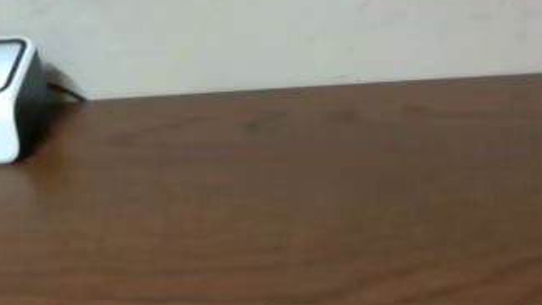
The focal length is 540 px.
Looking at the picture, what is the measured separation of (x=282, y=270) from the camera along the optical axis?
34.6 centimetres

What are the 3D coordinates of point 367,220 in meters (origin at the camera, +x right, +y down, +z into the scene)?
(0.067, 0.049, 0.388)

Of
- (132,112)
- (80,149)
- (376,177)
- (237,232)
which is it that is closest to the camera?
(237,232)

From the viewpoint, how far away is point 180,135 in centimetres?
51.5

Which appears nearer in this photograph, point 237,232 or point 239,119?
point 237,232

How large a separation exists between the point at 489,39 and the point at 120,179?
0.405m

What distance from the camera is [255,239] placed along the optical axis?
0.375 metres

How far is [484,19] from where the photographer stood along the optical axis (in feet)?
1.892

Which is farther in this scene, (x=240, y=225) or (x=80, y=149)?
(x=80, y=149)

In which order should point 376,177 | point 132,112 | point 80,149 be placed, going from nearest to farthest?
point 376,177, point 80,149, point 132,112

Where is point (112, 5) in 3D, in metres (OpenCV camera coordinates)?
(-0.165, -0.152, 0.553)

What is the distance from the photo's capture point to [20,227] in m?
0.395

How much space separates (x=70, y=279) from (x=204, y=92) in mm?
303

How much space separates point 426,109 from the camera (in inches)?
21.28

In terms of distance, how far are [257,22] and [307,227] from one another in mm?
267

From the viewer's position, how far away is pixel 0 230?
394mm

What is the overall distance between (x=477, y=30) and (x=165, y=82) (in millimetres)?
334

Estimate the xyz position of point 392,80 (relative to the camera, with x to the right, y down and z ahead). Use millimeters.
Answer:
(131, -77, 604)

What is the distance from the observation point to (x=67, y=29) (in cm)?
56.3

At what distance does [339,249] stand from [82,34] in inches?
14.65

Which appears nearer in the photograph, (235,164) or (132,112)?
(235,164)

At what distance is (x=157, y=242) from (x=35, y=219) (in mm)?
107

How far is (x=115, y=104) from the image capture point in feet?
1.923
